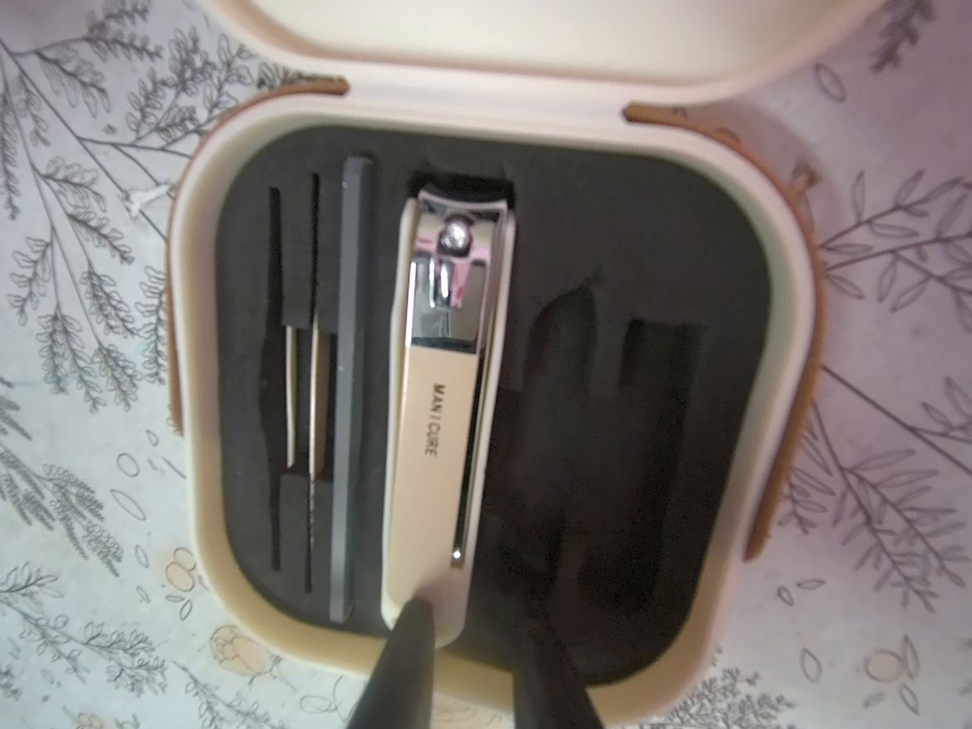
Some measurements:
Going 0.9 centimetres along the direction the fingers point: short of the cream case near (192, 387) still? yes
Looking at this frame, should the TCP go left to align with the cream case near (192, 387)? yes
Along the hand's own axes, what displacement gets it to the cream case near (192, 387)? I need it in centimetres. Measured from the fingertips in the tool frame, the cream case near (192, 387) lies 5.8 centimetres left, 4.1 centimetres up and 2.1 centimetres forward.
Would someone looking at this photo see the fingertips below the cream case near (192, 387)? Yes.
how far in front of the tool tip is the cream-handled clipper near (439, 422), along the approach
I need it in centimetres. The approach-axis offset between the TCP and the cream-handled clipper near (439, 422) is 1.1 centimetres.
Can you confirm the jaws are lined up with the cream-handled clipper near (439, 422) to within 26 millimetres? no
